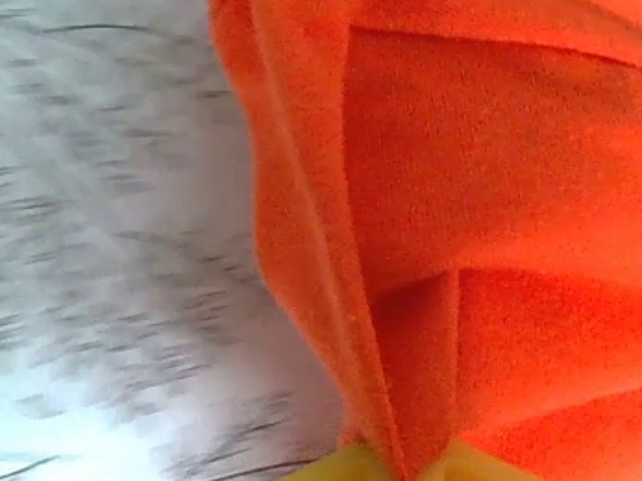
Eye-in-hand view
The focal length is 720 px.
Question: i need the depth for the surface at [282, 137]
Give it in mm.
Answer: 125mm

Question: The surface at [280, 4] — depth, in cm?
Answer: 12.5cm

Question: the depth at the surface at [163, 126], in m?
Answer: 0.139m

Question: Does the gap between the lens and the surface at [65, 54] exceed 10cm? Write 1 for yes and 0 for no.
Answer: 1

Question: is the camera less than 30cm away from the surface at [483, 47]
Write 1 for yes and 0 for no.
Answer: 1

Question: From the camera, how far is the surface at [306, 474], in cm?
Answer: 8.3cm

